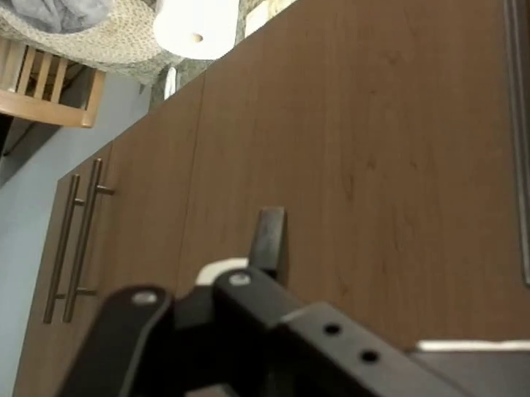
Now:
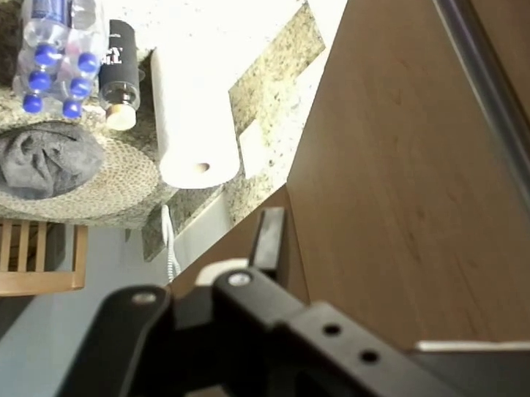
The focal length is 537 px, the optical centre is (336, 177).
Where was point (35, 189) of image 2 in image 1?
[43, 22]
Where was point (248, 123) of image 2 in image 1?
[258, 4]
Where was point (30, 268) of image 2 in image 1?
[46, 97]
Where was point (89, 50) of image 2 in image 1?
out of view
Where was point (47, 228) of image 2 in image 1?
[67, 64]
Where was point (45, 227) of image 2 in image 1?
[65, 62]
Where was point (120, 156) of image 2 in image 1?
[129, 7]
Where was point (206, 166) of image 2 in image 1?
[199, 37]
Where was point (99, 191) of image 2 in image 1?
[109, 38]
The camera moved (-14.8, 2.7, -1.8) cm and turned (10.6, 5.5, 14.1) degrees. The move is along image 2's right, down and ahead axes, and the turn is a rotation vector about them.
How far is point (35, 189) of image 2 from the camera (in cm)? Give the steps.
In image 1: (43, 22)
Lens distortion: small
Without the rotation = (43, 22) rotated by (-10.6, -5.5, -14.1) degrees = (-38, 202)
Disparity in x = -38 - 35 = -73 px
Pixels from centre = -38 - 336 = -374 px
Depth = (focal length · move right - pixels from centre · move ahead) / disparity = (537 · (-14.8) - (-374) · (-1.8)) / (-73) = (-7947.6 - 673.2) / (-73) = -8620.8 / (-73) = 118.1 cm
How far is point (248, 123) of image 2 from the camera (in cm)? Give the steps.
In image 1: (258, 4)
Lens distortion: small
Without the rotation = (258, 4) rotated by (-10.6, -5.5, -14.1) degrees = (181, 135)
Disparity in x = 181 - 248 = -67 px
Pixels from centre = 181 - 336 = -155 px
Depth = (focal length · move right - pixels from centre · move ahead) / disparity = (537 · (-14.8) - (-155) · (-1.8)) / (-67) = (-7947.6 - 279) / (-67) = -8226.6 / (-67) = 122.8 cm
